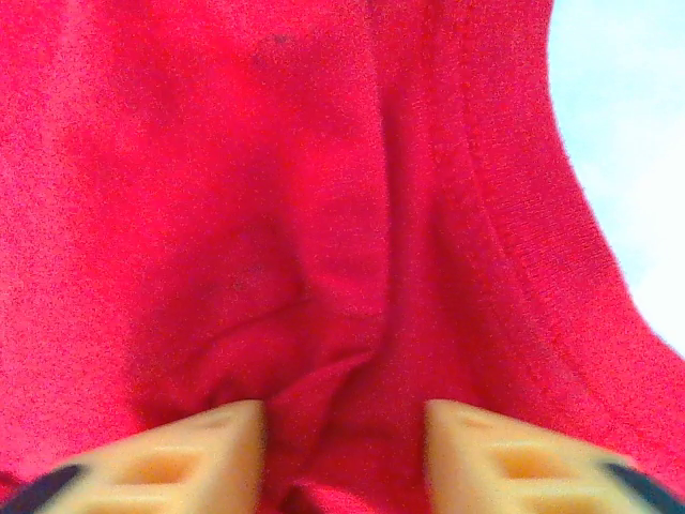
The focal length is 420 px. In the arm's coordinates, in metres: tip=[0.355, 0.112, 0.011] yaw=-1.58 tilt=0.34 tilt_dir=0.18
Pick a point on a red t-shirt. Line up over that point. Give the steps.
Red t-shirt: pixel (310, 208)
Going straight down, the gripper lands at: (345, 420)
Error right in the image ≈ -0.007 m
Error up in the image ≈ 0.046 m
Image right, in the arm's axes = (cos(yaw), sin(yaw)) = (cos(-1.58), sin(-1.58)) = (-0.009, -1.000)
Image up, in the arm's axes = (-sin(yaw), cos(yaw)) = (1.000, -0.009)
Move = error right × image right + error up × image up = -0.007 × (-0.009, -1.000) + 0.046 × (1.000, -0.009) = (0.046, 0.007) m
Target = tip + move = (0.355, 0.112) + (0.046, 0.007) = (0.401, 0.119) m
Length of the move = √(0.046² + 0.007²) = 0.047 m
Already lined up (within 0.02 m)? 0.047 ≥ 0.02, so no
